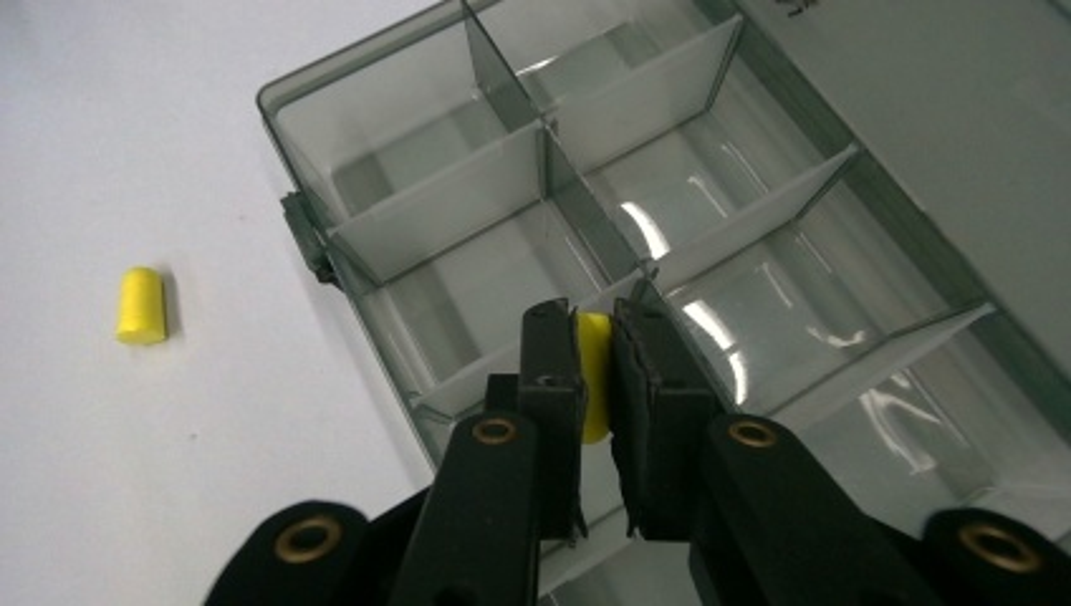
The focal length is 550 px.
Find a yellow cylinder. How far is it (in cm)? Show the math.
Location: (140, 326)
Opposite edges: (141, 268), (141, 344)
Apparent span = 344 − 268 = 76 px
Physical span ≈ 2.4 cm
Distance from the camera = focal length × physical span / apparent span = 550 × 2.4 / 76 = 17.4 cm
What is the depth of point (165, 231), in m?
0.188
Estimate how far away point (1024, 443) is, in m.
0.153
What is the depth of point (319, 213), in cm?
14.1
